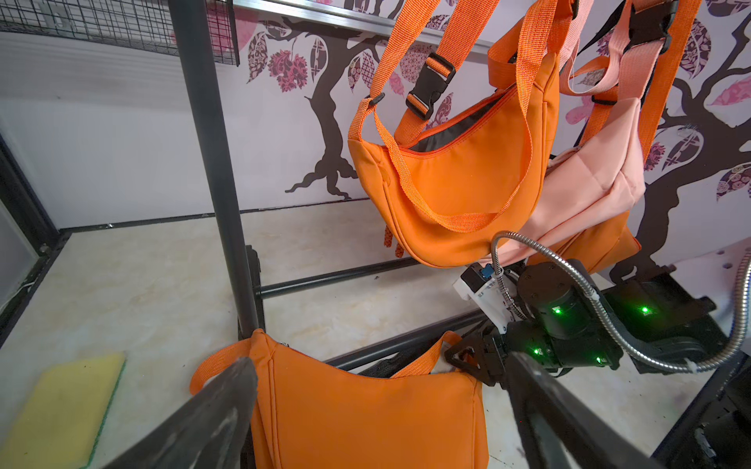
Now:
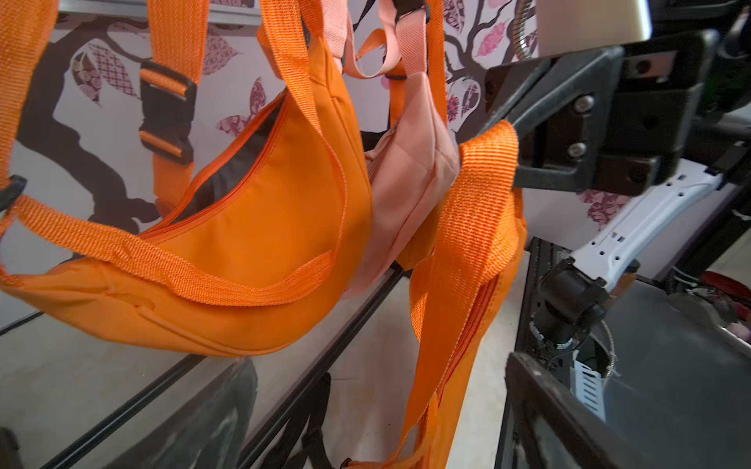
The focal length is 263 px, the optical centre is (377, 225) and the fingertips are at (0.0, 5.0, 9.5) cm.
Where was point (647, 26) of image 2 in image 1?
out of view
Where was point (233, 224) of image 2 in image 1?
[430, 169]
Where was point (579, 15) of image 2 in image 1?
out of view
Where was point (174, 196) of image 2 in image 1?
[405, 139]
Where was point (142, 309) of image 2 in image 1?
[385, 183]
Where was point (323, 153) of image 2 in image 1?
[517, 141]
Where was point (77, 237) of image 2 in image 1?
[382, 131]
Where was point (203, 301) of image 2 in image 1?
[408, 197]
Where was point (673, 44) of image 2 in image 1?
out of view
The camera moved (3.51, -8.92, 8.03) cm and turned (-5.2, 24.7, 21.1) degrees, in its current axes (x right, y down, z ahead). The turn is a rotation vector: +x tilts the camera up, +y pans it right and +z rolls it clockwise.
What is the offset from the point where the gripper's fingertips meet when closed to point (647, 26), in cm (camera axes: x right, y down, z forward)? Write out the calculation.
Same point in image 1: out of view, so can't triangulate
Depth ~ 11.7 cm
Right of the camera ~ 12.1 cm
Down from the camera ~ -8.3 cm
Offset = (right, down, depth) - fingertips = (12.1, -8.3, 11.7) - (0.0, 5.0, 9.5) = (12.1, -13.3, 2.2) cm
Between the fingers? no
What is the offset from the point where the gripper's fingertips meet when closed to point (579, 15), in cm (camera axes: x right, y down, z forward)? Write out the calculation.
Same point in image 1: out of view, so can't triangulate
Depth ~ 12.7 cm
Right of the camera ~ 9.8 cm
Down from the camera ~ -9.5 cm
Offset = (right, down, depth) - fingertips = (9.8, -9.5, 12.7) - (0.0, 5.0, 9.5) = (9.8, -14.5, 3.2) cm
Between the fingers? no
